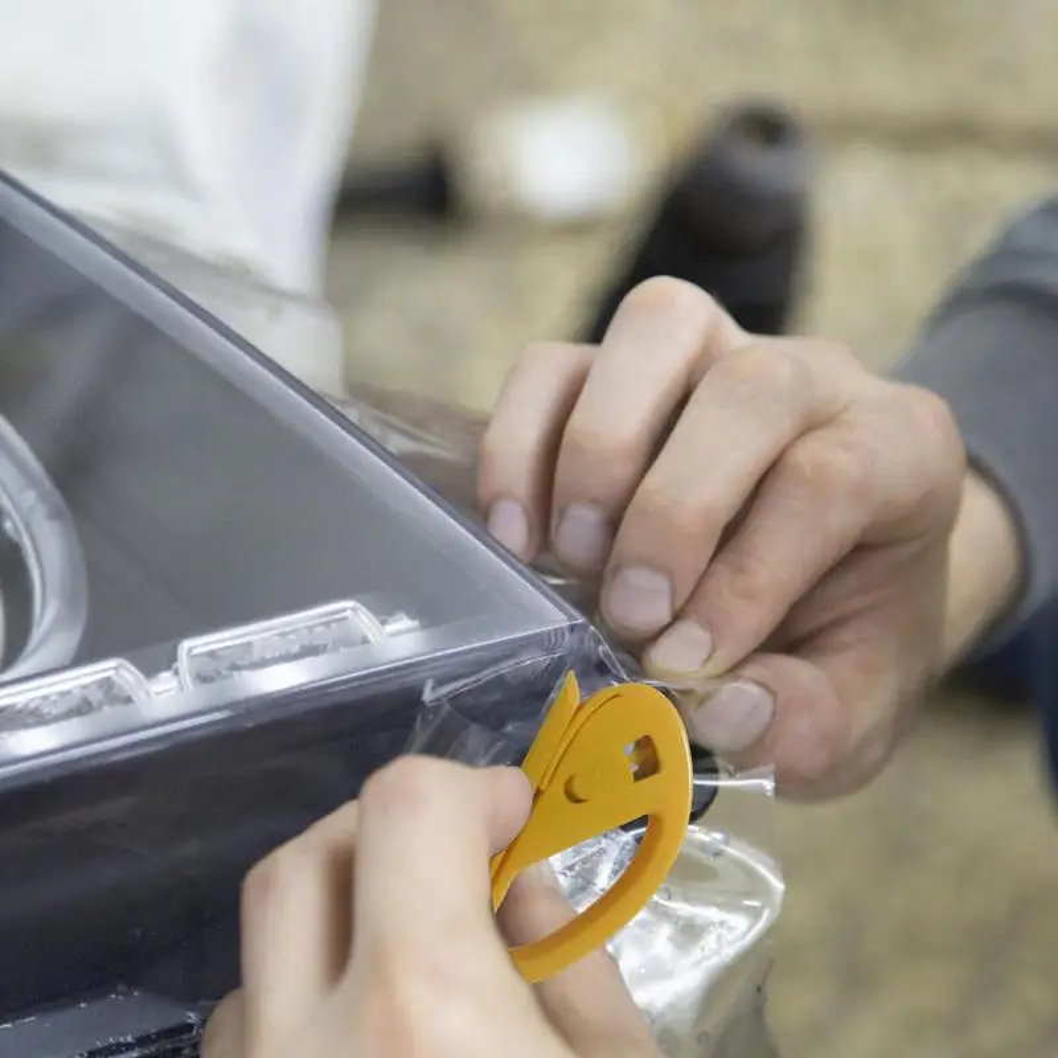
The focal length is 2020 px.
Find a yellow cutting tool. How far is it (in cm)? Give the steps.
Location: (595, 800)
Endpoints: (550, 975), (638, 684)
Span in pixels = √((638 - 550)² + (975 - 684)²) = 304 px
True span ≈ 7.0 cm
Distance = focal length × true span / span in pixels = 2020 × 7.0 / 304 = 46.5 cm
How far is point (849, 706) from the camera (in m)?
0.623
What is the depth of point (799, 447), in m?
0.579
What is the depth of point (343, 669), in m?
0.462
